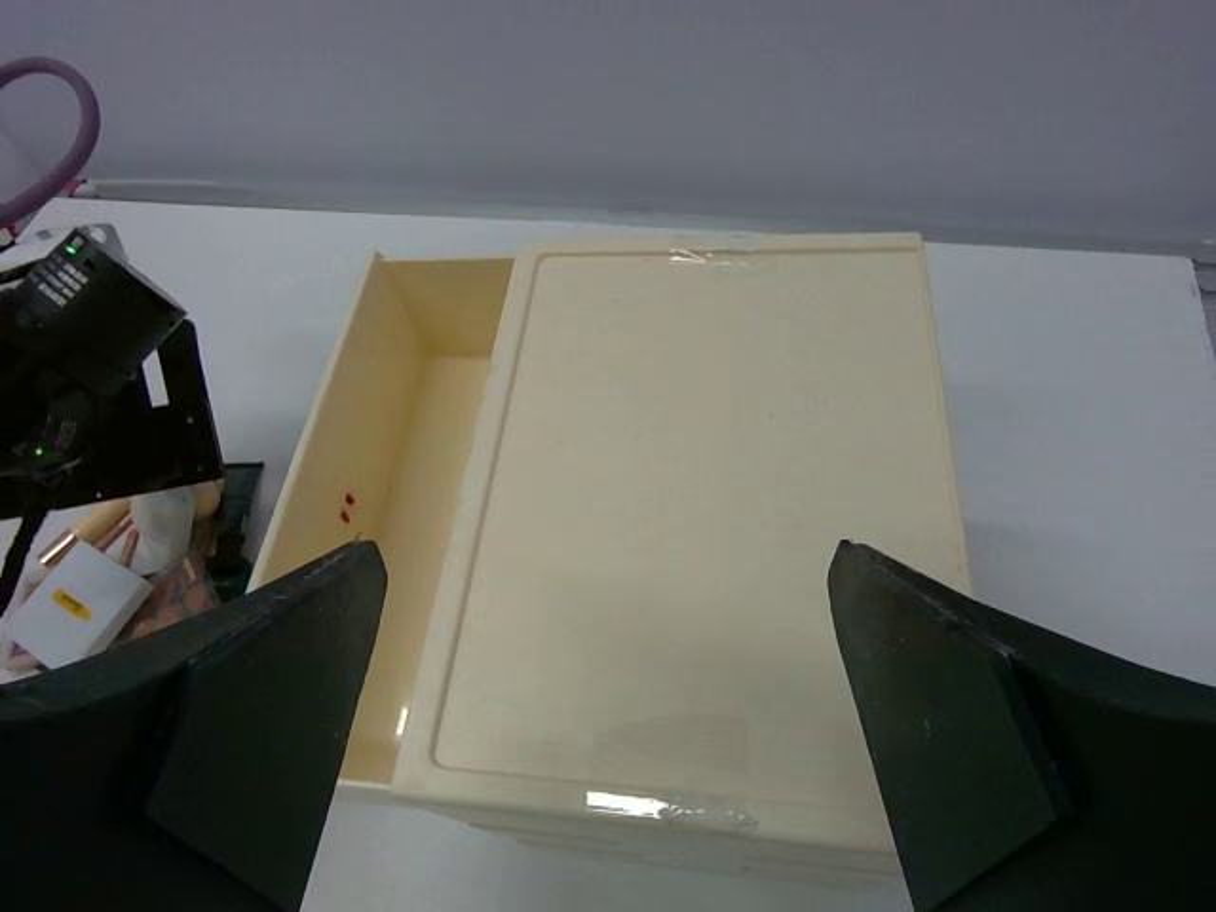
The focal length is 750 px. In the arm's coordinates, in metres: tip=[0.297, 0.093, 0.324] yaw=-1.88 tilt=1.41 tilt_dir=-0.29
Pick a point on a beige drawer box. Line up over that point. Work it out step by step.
Beige drawer box: pixel (605, 455)
Going straight down, the gripper lands at: (643, 678)
Gap right in the picture ~ -0.012 m
Gap up in the picture ~ 0.079 m
Picture right, in the arm's axes = (cos(yaw), sin(yaw)) = (cos(-1.88), sin(-1.88)) = (-0.304, -0.953)
Picture up, in the arm's axes = (-sin(yaw), cos(yaw)) = (0.953, -0.304)
Move = gap right * picture right + gap up * picture up = -0.012 * (-0.304, -0.953) + 0.079 * (0.953, -0.304) = (0.079, -0.013) m
New position = tip + move = (0.297, 0.093) + (0.079, -0.013) = (0.376, 0.080) m
Distance to move = sqrt(0.079**2 + (-0.013)**2) = 0.080 m
Lined up before the move (within 0.02 m)? 0.080 >= 0.02, so no
